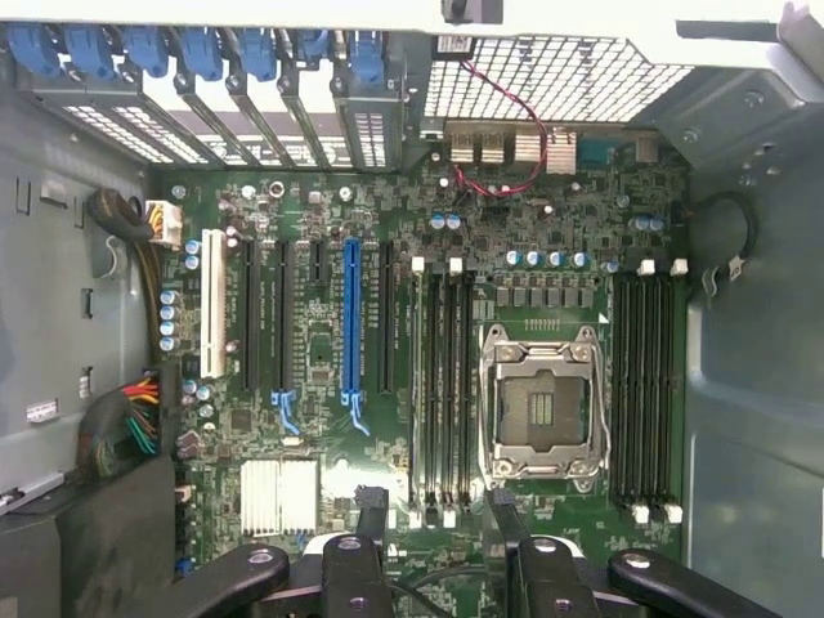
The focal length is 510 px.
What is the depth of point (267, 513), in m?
0.301
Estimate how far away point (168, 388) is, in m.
0.290
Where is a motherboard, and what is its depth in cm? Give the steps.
Location: (419, 337)
Edge pixels: (183, 375), (682, 354)
Size in pixels = √((682 − 183)² + (375 − 354)²) = 499 px
Physical size ≈ 30.8 cm
Distance = focal length × physical size ÷ size in pixels = 510 × 30.8 ÷ 499 = 31.5 cm
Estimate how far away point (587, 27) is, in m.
0.162
